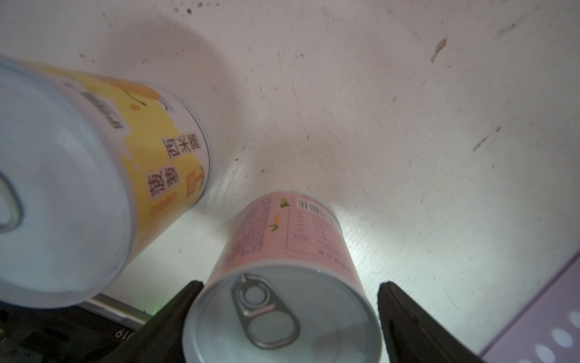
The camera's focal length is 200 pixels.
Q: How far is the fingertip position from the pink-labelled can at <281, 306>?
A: about 2.5 centimeters
